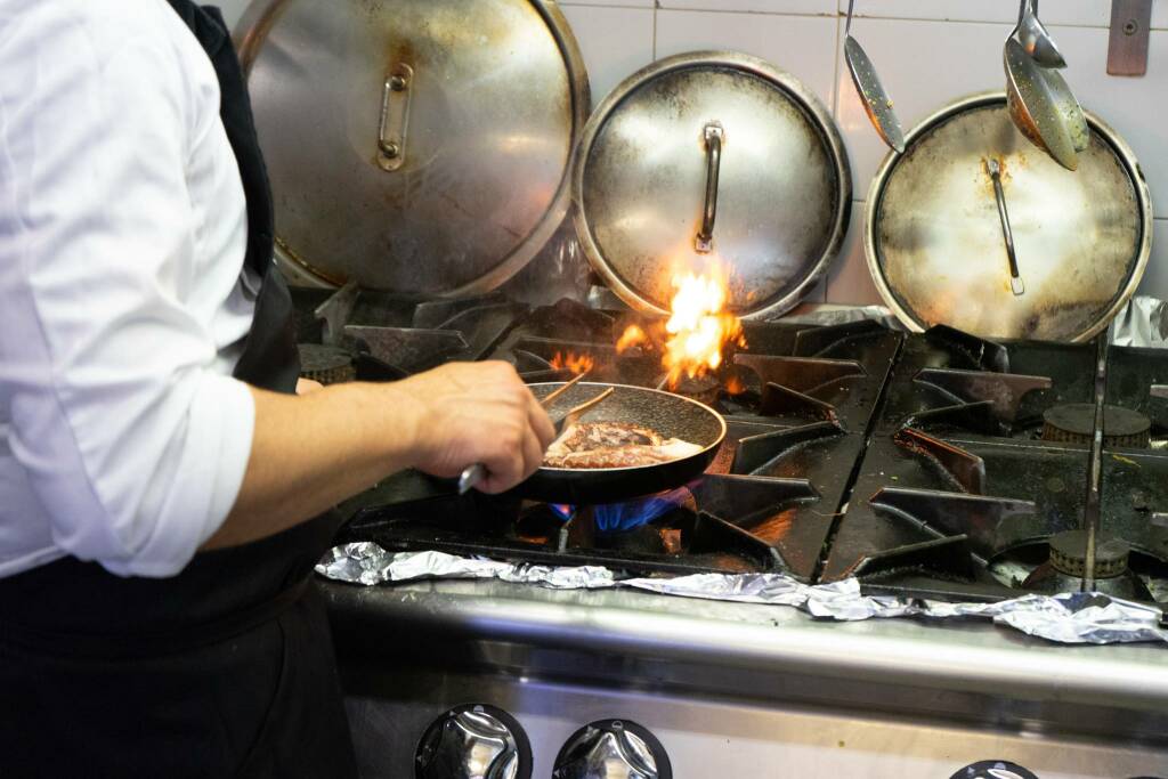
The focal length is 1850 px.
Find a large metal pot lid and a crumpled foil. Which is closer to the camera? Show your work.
Large metal pot lid: pixel (1041, 216), depth ≈ 256.1 cm
Crumpled foil: pixel (449, 568), depth ≈ 190.8 cm
Comparison: 190.8 < 256.1
Answer: crumpled foil
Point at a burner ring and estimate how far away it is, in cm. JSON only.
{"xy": [1084, 425], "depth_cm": 220.5}
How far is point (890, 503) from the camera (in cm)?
201.4
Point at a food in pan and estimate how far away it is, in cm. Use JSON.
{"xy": [615, 446], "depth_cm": 208.4}
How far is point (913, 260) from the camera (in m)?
2.615
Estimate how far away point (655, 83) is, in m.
2.663
